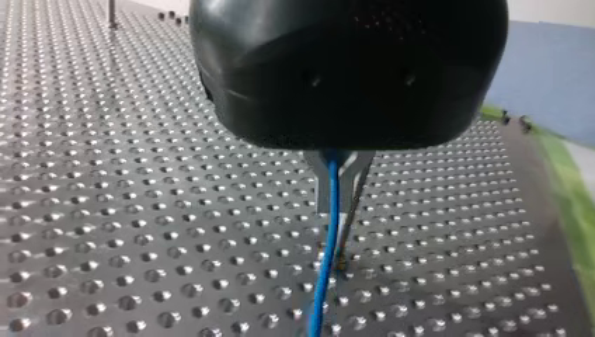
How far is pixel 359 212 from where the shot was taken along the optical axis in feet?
0.999

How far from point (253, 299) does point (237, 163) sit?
139mm

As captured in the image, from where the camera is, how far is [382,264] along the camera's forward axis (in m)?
0.259

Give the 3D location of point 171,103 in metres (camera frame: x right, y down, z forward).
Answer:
(-0.121, -0.073, 0.396)

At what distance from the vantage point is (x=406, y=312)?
0.228 metres

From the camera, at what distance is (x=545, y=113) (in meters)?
0.680

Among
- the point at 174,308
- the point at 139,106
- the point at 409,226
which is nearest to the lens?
the point at 174,308

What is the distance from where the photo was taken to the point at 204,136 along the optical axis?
0.352 metres

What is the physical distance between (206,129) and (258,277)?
178mm

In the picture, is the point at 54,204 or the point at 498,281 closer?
the point at 54,204

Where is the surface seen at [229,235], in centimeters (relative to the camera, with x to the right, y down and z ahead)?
(-4.3, 3.1, 25.1)

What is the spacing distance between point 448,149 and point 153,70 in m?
0.323

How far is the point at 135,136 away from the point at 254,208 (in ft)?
0.388

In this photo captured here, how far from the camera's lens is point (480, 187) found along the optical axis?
0.384 meters

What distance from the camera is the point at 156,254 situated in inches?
8.86

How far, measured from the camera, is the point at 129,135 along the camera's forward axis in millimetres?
327

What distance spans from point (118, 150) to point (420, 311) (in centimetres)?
22.8

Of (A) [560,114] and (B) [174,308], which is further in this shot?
(A) [560,114]

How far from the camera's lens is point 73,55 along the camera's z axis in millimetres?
446

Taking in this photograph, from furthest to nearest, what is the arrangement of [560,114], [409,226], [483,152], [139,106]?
[560,114]
[483,152]
[139,106]
[409,226]

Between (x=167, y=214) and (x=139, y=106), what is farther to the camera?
(x=139, y=106)

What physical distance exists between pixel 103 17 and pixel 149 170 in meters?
0.410

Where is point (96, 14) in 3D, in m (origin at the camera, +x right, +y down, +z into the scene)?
(-0.287, -0.233, 0.596)
